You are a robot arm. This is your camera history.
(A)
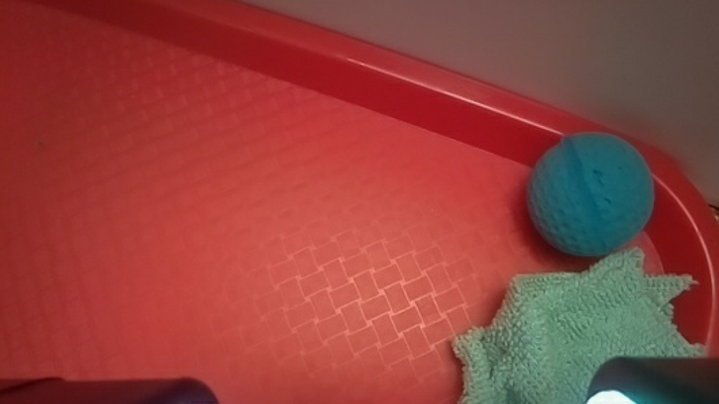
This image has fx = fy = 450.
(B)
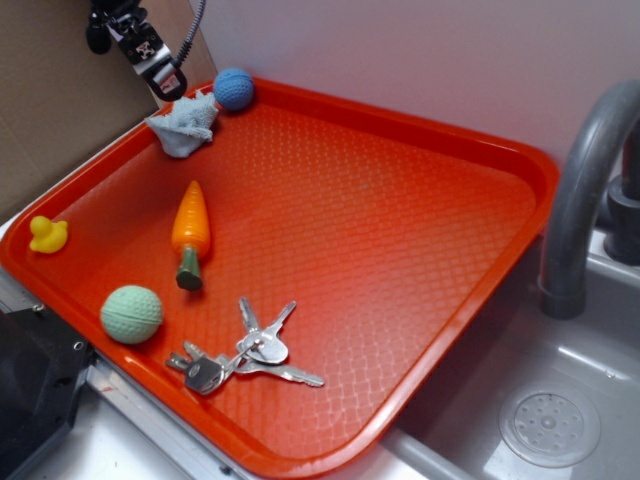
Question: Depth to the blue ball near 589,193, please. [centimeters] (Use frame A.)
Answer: ~13.1 centimetres

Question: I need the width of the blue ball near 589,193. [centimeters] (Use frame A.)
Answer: ~3.7 centimetres

